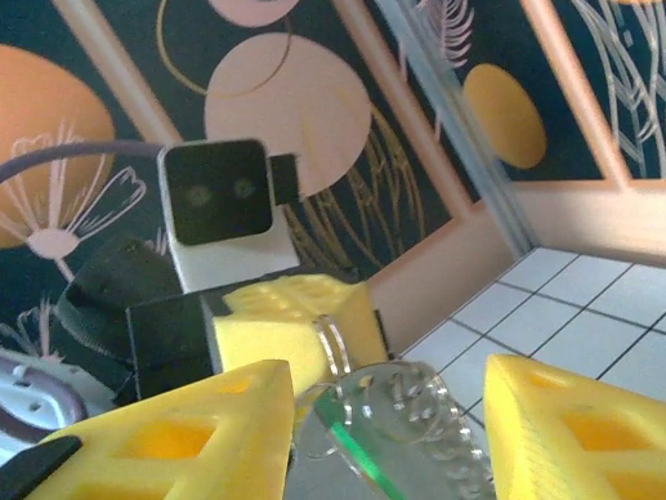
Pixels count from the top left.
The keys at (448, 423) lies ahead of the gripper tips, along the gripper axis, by 1 inch.
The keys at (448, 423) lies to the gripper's right.
